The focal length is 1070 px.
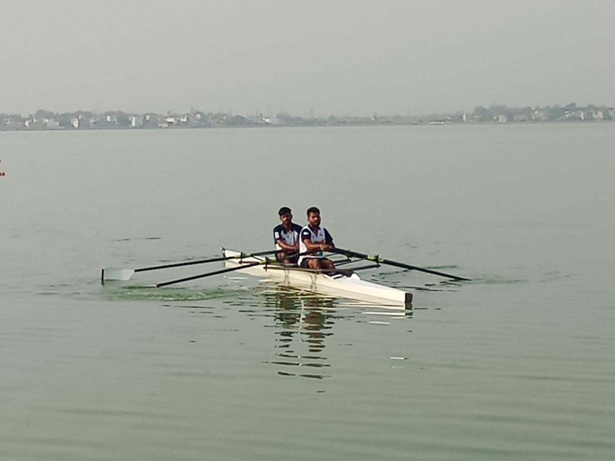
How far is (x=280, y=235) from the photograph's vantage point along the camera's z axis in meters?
18.6

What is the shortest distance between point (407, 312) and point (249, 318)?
2341 millimetres

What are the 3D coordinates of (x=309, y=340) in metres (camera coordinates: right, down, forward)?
(0.02, 1.45, 14.16)

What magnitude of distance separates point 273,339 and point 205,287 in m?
4.97

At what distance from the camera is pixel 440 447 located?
369 inches

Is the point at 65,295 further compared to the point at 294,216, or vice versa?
the point at 294,216

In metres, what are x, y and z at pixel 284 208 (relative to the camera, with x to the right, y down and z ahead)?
(-0.40, -0.38, 18.41)

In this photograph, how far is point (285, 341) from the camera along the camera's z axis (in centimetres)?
1417

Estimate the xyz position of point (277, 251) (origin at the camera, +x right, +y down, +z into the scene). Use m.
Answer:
(-0.51, 0.37, 18.41)

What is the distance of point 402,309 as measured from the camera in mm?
16032

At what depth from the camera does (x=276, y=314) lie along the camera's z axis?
16288 millimetres

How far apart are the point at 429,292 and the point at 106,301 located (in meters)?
5.38

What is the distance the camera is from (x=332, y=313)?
1607 centimetres

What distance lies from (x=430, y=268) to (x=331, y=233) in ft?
25.0

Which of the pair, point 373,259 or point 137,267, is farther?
point 137,267

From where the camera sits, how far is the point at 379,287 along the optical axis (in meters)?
16.7

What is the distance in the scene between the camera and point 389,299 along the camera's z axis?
1642 cm

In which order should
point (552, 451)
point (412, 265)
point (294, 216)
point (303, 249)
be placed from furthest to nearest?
point (294, 216) → point (412, 265) → point (303, 249) → point (552, 451)

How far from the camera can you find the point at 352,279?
679 inches

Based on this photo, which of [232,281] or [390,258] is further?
[390,258]

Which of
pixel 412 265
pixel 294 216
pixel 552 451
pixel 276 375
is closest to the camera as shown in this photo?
pixel 552 451

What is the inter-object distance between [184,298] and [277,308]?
1.86 meters

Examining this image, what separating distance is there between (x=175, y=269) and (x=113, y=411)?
1085 centimetres
